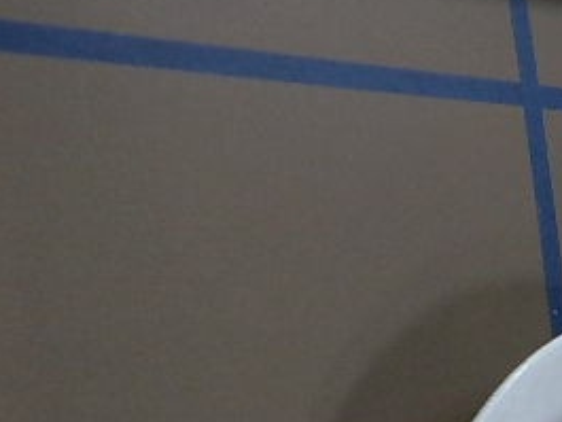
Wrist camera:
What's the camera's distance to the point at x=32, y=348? 10.8 inches
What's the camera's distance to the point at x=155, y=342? 11.5 inches
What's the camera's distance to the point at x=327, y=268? 12.8 inches
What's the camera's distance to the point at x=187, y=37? 12.5 inches
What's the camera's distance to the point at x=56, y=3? 11.7 inches
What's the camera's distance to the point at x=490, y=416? 11.8 inches
